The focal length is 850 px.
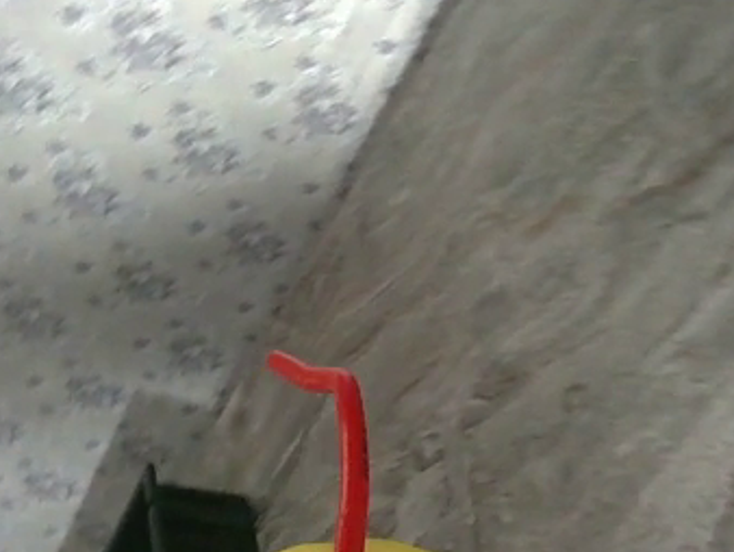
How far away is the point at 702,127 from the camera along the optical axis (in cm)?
34.7

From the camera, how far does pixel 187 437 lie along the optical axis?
74.0 centimetres

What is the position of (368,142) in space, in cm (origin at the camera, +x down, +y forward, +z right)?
(-9.3, 59.3, 0.0)

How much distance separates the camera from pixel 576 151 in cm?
40.6

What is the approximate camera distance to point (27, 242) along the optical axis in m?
0.583

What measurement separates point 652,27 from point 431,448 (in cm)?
23.3

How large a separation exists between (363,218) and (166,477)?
34.1 centimetres

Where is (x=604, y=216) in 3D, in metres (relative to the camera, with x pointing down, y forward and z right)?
(-0.027, 0.381, 0.106)

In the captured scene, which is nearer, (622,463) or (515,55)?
(622,463)

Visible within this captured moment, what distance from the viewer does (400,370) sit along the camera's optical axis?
1.602ft

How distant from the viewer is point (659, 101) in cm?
36.9

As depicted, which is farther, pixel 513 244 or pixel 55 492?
pixel 55 492

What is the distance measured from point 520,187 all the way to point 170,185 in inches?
10.35

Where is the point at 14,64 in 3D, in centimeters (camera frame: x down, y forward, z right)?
(-13.0, 50.9, -21.6)

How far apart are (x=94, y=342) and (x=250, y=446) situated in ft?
0.481

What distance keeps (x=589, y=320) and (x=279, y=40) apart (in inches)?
11.36

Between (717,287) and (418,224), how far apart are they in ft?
0.714

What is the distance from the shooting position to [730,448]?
302 millimetres

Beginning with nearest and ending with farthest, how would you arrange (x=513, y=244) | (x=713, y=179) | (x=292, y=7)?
(x=713, y=179) → (x=513, y=244) → (x=292, y=7)

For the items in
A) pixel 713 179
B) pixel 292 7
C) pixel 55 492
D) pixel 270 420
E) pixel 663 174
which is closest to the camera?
pixel 713 179

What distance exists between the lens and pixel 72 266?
1.980ft

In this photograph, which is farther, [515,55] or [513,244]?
[515,55]

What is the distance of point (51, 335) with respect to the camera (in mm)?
635
